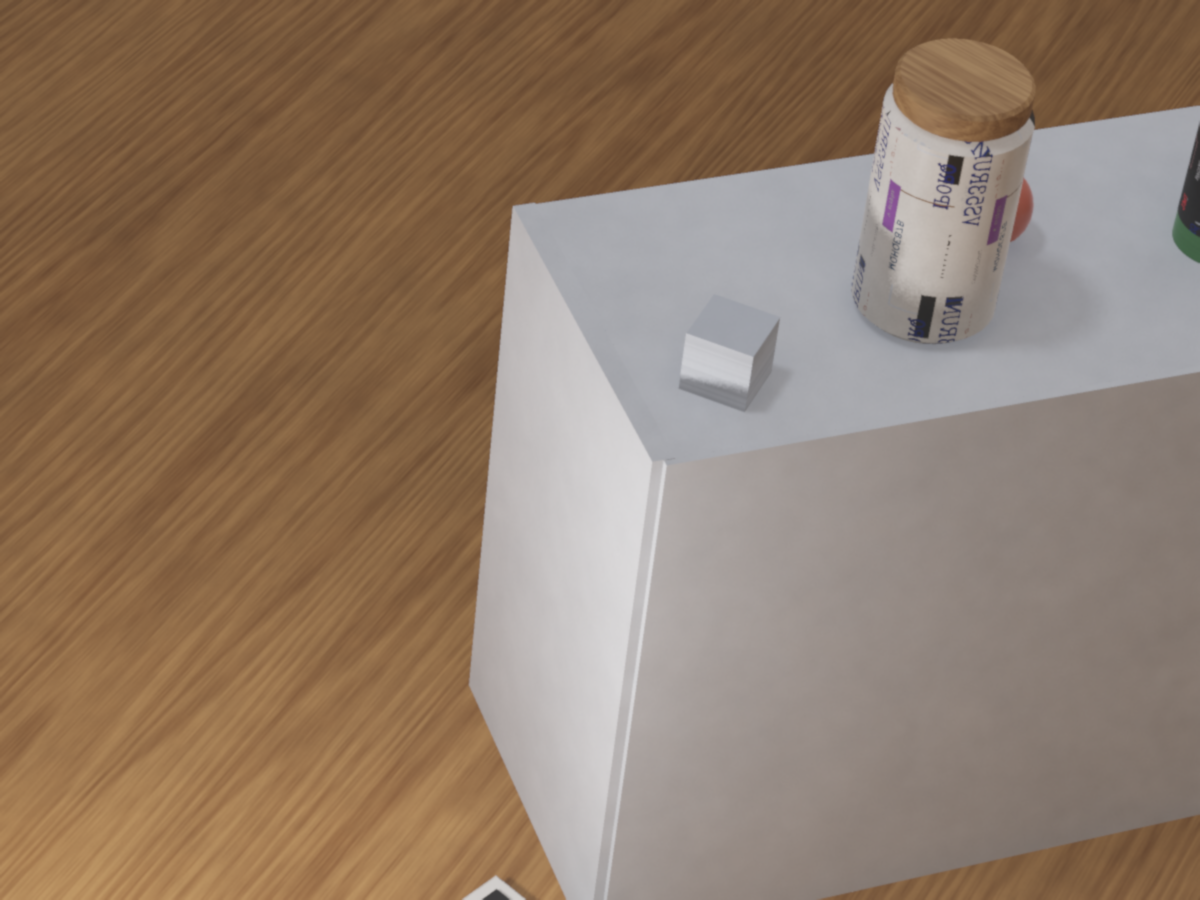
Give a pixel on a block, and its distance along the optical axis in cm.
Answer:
(729, 352), 158.3 cm

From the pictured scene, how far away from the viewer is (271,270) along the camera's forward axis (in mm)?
2196

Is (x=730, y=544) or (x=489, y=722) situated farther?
(x=489, y=722)

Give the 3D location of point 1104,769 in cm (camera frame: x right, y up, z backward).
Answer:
(27.5, -17.4, -184.5)

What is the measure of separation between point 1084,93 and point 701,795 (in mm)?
870

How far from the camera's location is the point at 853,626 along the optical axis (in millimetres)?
1691

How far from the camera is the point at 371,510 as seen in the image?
2032mm

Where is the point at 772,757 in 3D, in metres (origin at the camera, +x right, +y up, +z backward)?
(0.088, -0.158, -1.737)

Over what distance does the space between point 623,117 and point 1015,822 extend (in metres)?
0.702

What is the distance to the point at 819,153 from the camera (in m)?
2.347

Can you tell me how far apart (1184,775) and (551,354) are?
457mm

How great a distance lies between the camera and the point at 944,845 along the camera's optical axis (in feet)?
6.036

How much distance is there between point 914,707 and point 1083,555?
120mm

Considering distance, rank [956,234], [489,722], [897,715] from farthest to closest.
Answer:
1. [489,722]
2. [897,715]
3. [956,234]

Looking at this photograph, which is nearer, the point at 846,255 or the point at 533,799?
the point at 846,255

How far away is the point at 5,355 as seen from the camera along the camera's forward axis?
6.919 feet

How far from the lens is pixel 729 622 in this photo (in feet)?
5.432

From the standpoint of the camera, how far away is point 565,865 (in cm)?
180.7
